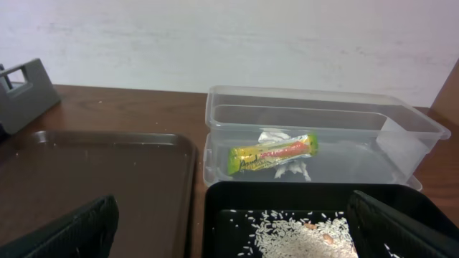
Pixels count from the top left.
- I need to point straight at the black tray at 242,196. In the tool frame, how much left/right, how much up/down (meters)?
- It's 0.018 m to the right and 0.128 m down in the gripper's frame.
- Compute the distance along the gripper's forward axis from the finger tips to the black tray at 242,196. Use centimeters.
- 15.7 cm ahead.
